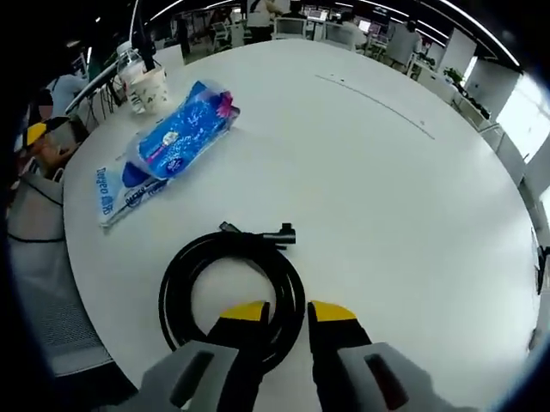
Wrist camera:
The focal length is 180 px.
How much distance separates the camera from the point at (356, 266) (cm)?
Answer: Roughly 13.9 cm from the viewpoint.
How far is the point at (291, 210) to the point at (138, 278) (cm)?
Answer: My estimate is 15.9 cm.
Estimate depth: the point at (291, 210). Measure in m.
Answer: Close to 0.158 m.
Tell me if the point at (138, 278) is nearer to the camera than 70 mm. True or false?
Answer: false
